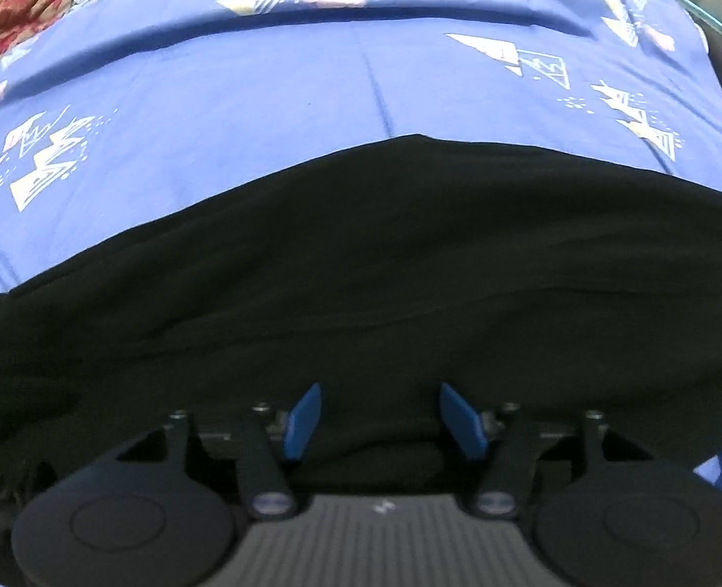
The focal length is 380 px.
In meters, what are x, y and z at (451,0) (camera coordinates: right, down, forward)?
(0.112, -0.388, 0.378)

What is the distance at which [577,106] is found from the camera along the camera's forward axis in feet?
0.964

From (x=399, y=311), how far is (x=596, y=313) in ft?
0.336

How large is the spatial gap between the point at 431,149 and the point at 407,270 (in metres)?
0.086

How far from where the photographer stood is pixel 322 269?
0.595 ft

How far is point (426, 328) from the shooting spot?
0.537 feet

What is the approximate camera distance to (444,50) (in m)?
0.342

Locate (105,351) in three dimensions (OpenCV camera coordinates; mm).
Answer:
(-130, 28, 158)

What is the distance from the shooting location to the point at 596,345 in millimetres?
158

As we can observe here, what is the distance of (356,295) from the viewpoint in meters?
0.175

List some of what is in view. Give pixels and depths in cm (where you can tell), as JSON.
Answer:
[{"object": "red patterned blanket", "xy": [14, 9]}, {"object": "blue patterned bedsheet", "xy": [273, 95], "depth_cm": 29.2}]

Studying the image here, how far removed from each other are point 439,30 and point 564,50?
0.174m

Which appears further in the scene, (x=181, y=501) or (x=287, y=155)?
(x=287, y=155)

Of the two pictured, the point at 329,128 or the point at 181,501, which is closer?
the point at 181,501

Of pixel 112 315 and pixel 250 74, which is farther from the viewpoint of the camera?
pixel 250 74

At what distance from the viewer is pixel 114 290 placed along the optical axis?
0.165 metres

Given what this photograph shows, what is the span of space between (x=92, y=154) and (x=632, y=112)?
539mm

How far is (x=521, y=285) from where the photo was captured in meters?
0.171
